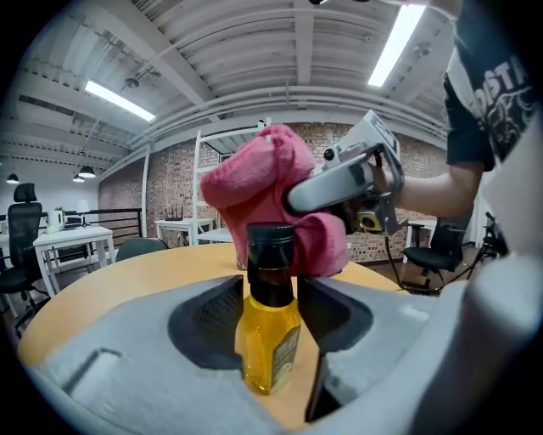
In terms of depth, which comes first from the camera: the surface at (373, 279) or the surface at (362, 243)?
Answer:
surface at (373, 279)
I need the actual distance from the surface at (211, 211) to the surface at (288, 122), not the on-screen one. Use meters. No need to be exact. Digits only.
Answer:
2.0
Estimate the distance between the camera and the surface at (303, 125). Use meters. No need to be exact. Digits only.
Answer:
1.8
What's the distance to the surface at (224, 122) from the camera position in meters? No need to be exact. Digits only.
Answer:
2.0
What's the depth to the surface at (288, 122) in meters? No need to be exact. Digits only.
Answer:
1.9
